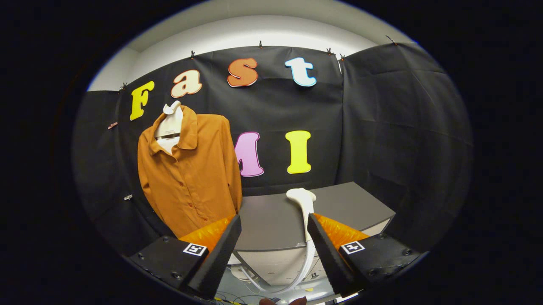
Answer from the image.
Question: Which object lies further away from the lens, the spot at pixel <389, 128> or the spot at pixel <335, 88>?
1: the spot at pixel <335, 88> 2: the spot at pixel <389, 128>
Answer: 1

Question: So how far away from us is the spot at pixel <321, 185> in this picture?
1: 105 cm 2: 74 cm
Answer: 1

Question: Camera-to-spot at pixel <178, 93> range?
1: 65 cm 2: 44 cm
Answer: 1

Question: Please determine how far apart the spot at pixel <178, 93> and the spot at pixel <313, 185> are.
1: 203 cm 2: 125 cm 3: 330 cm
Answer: 2

